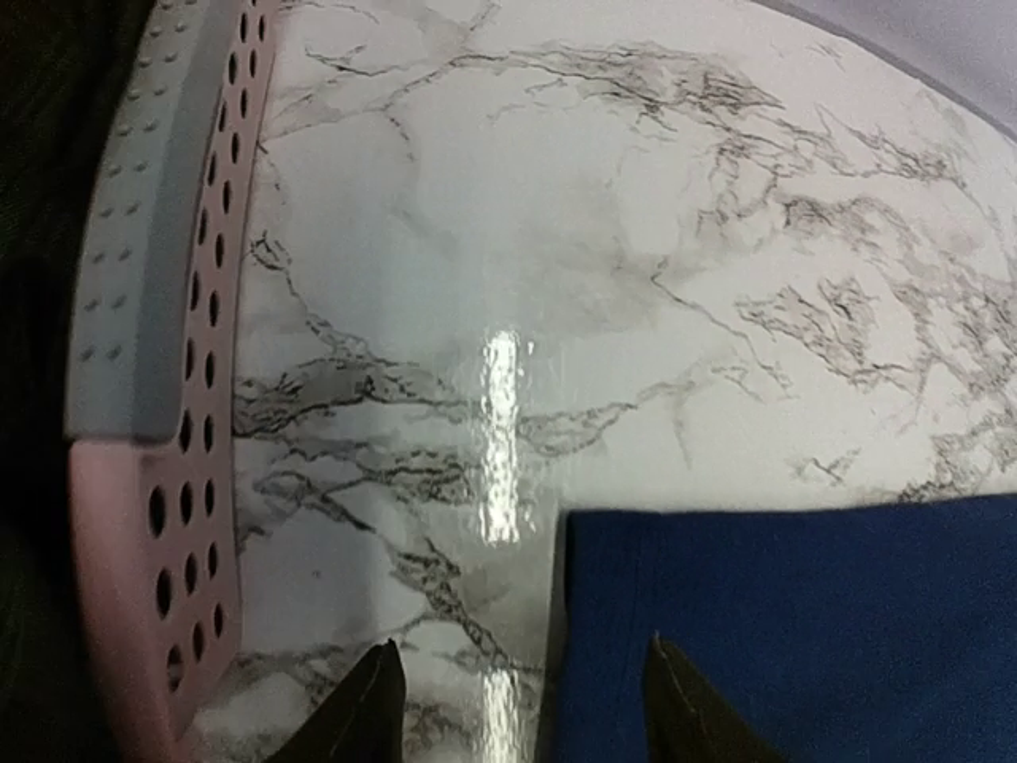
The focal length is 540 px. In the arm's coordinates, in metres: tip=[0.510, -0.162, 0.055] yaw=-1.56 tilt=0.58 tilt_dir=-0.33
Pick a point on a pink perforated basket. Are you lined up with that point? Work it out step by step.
Pink perforated basket: at (175, 366)
Spot straight below the gripper: (486, 604)
Gap right in the image: about -0.054 m
Gap up in the image: about 0.054 m
Image right, in the arm's axes = (cos(yaw), sin(yaw)) = (cos(-1.56), sin(-1.56)) = (0.011, -1.000)
Image up, in the arm's axes = (-sin(yaw), cos(yaw)) = (1.000, 0.011)
Move = gap right * image right + gap up * image up = -0.054 * (0.011, -1.000) + 0.054 * (1.000, 0.011) = (0.053, 0.055) m
Goal = tip + move = (0.510, -0.162) + (0.053, 0.055) = (0.563, -0.107) m
Length of the move = sqrt(0.053^2 + 0.055^2) = 0.076 m
Lined up (within 0.02 m)? 0.076 >= 0.02, so no
